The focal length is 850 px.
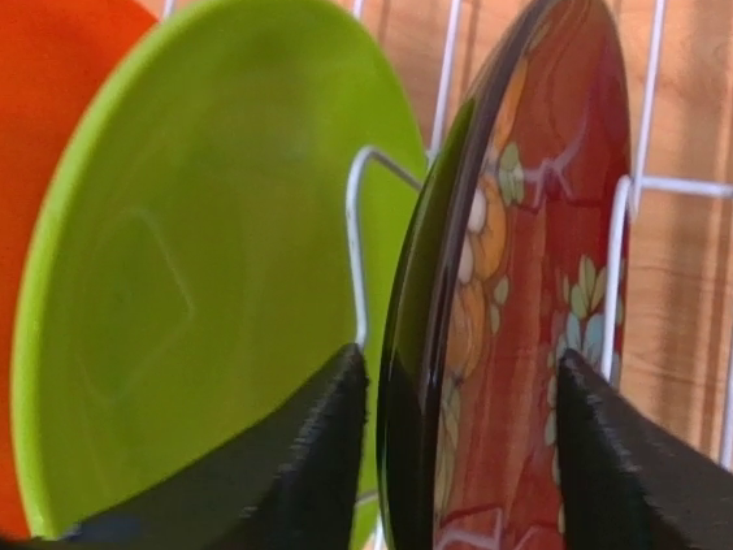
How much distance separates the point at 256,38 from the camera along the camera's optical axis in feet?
0.573

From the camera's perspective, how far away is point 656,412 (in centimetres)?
25.4

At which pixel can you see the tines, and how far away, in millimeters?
(356, 202), 217 millimeters

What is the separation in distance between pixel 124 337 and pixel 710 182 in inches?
7.39

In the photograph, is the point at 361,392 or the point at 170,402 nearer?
the point at 361,392

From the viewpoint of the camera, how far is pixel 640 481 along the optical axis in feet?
0.277

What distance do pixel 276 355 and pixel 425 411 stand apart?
0.262 feet

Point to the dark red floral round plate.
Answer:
[538, 172]

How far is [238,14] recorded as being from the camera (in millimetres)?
166

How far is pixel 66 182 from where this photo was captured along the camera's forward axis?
134mm

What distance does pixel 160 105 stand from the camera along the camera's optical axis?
0.154m

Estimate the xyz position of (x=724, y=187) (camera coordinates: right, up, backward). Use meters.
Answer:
(0.111, 0.027, -0.250)

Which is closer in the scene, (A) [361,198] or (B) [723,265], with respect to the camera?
(A) [361,198]

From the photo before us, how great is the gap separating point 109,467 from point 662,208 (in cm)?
18.3

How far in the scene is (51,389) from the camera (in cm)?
13.7

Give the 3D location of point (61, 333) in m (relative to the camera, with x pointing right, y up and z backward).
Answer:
(-0.047, -0.009, -0.138)

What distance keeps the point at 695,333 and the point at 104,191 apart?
18.6 cm

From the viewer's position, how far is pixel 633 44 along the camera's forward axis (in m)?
0.266

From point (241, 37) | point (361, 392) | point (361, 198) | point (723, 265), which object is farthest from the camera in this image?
point (723, 265)
